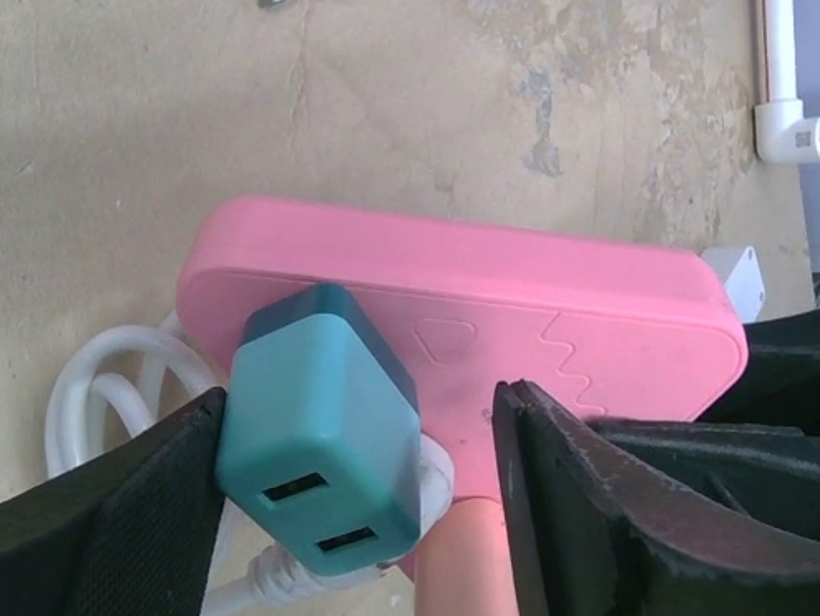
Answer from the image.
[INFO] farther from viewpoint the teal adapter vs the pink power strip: The pink power strip
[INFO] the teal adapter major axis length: 58mm
